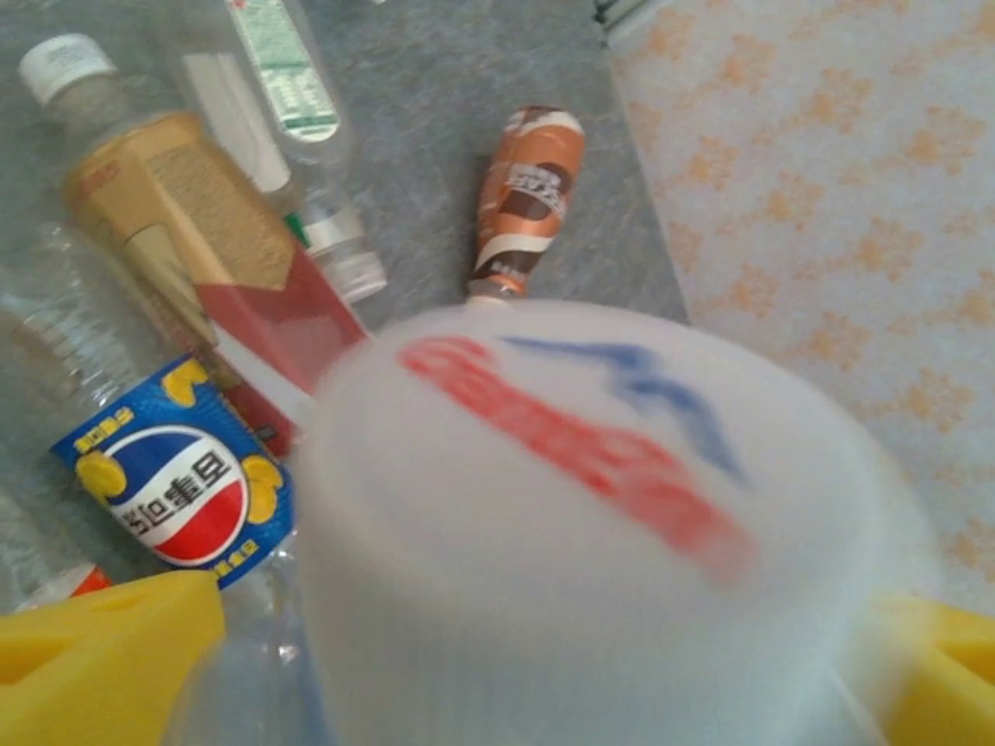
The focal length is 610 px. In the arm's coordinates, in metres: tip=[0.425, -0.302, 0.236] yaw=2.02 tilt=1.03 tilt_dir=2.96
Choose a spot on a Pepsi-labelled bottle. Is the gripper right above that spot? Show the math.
Pepsi-labelled bottle: pixel (173, 498)
Going straight down, the gripper lands at: (127, 586)
Error right in the image ≈ -0.002 m
Error up in the image ≈ 0.030 m
Image right, in the arm's axes = (cos(yaw), sin(yaw)) = (cos(2.02), sin(2.02)) = (-0.434, 0.901)
Image up, in the arm's axes = (-sin(yaw), cos(yaw)) = (-0.901, -0.434)
Move = error right × image right + error up × image up = -0.002 × (-0.434, 0.901) + 0.030 × (-0.901, -0.434) = (-0.026, -0.015) m
Goal = tip + move = (0.425, -0.302) + (-0.026, -0.015) = (0.399, -0.317) m
Length of the move = √((-0.026)² + (-0.015)²) = 0.030 m
Lined up (within 0.02 m)? 0.030 ≥ 0.02, so no
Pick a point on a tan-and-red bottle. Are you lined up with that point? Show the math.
Tan-and-red bottle: pixel (173, 233)
Going straight down, the gripper lands at: (127, 586)
Error right in the image ≈ -0.018 m (measured parallel to the ground, though from here the point appears right of the landing spot)
Error up in the image ≈ 0.126 m
Image right, in the arm's axes = (cos(yaw), sin(yaw)) = (cos(2.02), sin(2.02)) = (-0.434, 0.901)
Image up, in the arm's axes = (-sin(yaw), cos(yaw)) = (-0.901, -0.434)
Move = error right × image right + error up × image up = -0.018 × (-0.434, 0.901) + 0.126 × (-0.901, -0.434) = (-0.106, -0.071) m
Goal = tip + move = (0.425, -0.302) + (-0.106, -0.071) = (0.319, -0.373) m
Length of the move = √((-0.106)² + (-0.071)²) = 0.128 m
Lined up (within 0.02 m)? 0.128 ≥ 0.02, so no
